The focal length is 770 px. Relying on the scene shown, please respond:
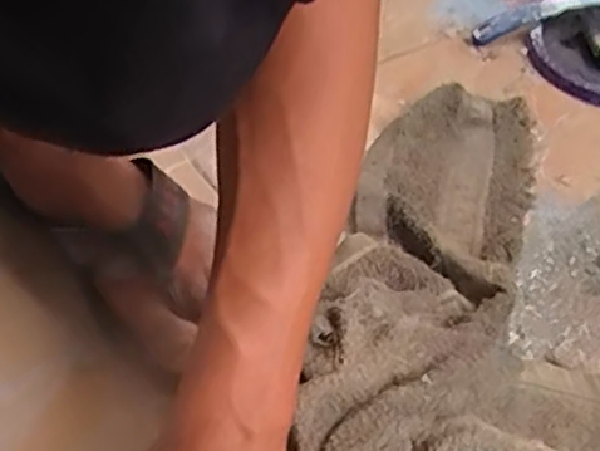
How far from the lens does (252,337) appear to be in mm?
356

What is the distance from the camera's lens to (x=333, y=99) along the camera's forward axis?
1.201ft

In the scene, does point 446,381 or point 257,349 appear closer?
point 257,349

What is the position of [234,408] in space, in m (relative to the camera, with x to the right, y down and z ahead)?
(-0.029, 0.084, 0.351)

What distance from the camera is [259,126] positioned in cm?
36.4

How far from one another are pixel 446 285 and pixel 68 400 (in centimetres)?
23.8

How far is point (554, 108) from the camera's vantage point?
655mm

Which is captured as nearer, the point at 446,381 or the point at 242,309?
the point at 242,309

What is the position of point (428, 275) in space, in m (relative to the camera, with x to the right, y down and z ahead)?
(0.082, 0.032, 0.485)

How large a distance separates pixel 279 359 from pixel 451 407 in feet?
0.33

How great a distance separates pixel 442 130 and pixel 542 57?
0.15 metres

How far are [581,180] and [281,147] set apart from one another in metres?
0.33

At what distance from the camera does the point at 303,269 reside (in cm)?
36.4

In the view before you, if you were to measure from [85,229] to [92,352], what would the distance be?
0.250 ft

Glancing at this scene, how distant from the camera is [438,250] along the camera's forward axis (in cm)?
51.2

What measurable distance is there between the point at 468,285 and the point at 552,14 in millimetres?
364

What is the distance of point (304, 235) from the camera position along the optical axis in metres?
0.36

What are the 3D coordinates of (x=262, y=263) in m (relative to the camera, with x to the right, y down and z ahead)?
(-0.016, 0.018, 0.359)

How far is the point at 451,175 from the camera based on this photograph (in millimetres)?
596

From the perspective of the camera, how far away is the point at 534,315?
49.5cm
